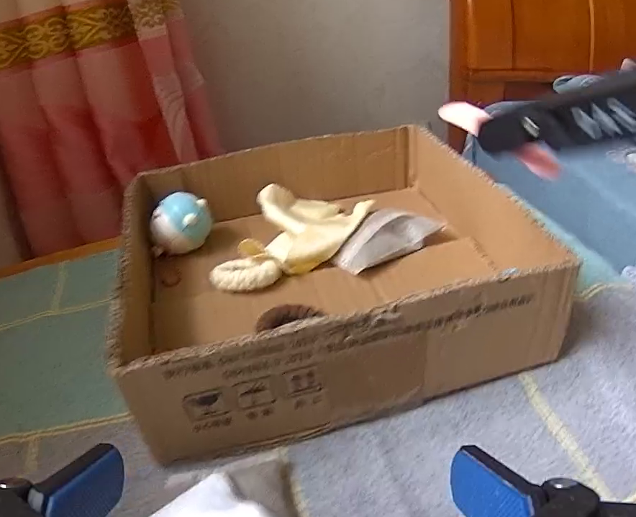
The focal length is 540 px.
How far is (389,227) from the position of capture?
1.290 feet

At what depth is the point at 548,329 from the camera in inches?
11.53

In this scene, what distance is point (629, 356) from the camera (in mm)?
314

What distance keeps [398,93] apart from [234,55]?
417 millimetres

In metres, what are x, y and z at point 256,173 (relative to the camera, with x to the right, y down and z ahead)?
(-0.053, -0.075, 0.464)

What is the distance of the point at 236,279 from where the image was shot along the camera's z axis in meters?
0.362

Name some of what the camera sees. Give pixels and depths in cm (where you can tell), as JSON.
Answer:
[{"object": "yellow cloth", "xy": [308, 233], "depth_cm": 39.4}, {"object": "brown scrunchie", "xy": [286, 317]}, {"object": "grey cloth", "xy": [387, 244], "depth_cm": 38.9}, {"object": "blue ball toy", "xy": [180, 222], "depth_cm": 40.1}, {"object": "cream ring", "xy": [243, 274]}, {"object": "cardboard box", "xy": [351, 366], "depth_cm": 26.3}]

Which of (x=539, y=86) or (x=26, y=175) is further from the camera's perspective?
(x=539, y=86)

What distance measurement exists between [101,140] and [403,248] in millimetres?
534

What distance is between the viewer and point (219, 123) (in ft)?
3.874

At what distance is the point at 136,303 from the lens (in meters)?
0.314

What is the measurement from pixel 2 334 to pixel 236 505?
26.8 cm

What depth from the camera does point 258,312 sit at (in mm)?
350

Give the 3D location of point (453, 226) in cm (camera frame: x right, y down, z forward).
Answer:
(11.2, -2.8, 43.4)

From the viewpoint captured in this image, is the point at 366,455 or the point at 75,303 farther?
the point at 75,303

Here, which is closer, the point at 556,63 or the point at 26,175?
the point at 26,175

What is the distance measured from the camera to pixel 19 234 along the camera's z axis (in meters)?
0.731

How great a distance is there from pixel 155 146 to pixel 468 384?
640 millimetres
